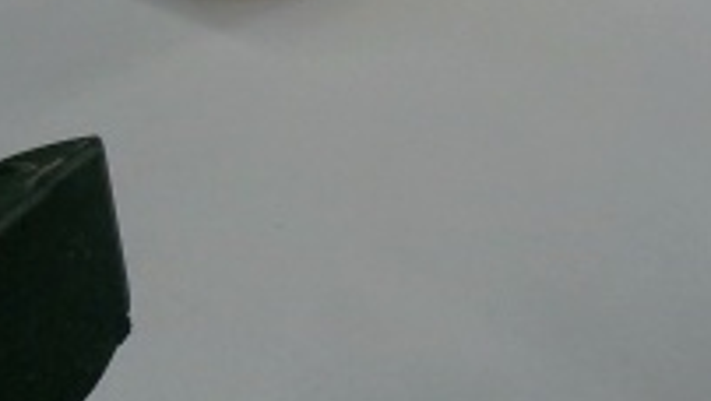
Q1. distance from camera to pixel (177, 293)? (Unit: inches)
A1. 8.3 in, roughly.

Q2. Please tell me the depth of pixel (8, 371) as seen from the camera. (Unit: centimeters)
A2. About 7.4 cm.

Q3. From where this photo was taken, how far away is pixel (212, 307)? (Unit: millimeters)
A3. Approximately 204 mm.

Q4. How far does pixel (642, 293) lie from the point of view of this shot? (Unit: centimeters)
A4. Roughly 18.4 cm from the viewpoint.

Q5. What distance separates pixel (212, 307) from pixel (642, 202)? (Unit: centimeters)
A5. Straight line: 12.0 cm.

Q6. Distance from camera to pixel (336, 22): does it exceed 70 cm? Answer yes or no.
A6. No

